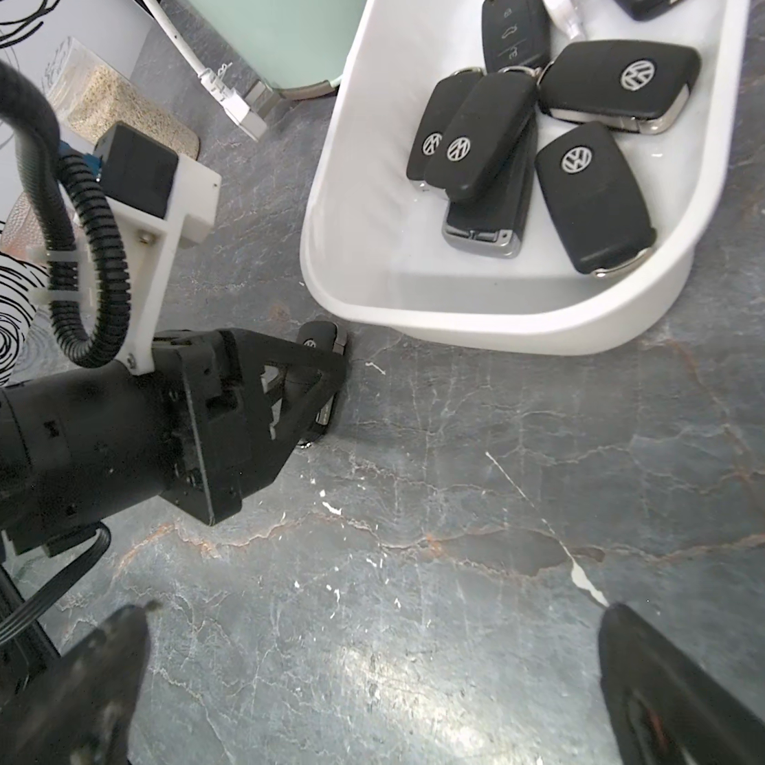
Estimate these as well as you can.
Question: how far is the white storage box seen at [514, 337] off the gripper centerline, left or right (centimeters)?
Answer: right 4.5 centimetres

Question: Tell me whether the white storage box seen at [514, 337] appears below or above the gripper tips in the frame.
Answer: above

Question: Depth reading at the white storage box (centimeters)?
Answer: 15.1 centimetres

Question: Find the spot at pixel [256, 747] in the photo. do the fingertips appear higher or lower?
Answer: higher

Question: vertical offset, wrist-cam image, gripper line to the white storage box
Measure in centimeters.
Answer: up 2.4 centimetres

